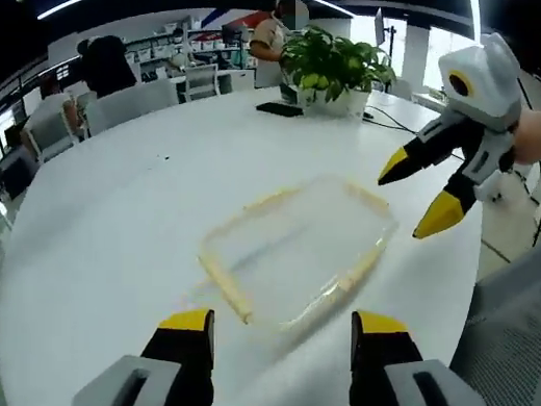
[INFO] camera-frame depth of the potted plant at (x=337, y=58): 55.6 cm
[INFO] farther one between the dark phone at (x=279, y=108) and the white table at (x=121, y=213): the dark phone
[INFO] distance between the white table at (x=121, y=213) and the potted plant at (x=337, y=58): 69.4 cm
